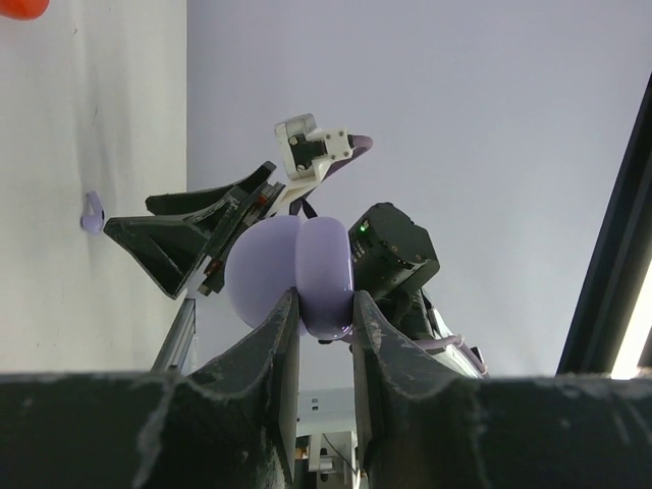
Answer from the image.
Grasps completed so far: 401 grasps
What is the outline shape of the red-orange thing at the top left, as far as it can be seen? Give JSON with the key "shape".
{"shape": "rounded"}
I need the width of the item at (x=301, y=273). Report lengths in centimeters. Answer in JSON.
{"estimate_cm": 2.0}
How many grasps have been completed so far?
401 grasps
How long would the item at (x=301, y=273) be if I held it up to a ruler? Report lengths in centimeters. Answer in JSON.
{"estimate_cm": 4.4}
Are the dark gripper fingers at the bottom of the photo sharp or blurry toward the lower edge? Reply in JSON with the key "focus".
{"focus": "blurry"}
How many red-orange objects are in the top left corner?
Just one
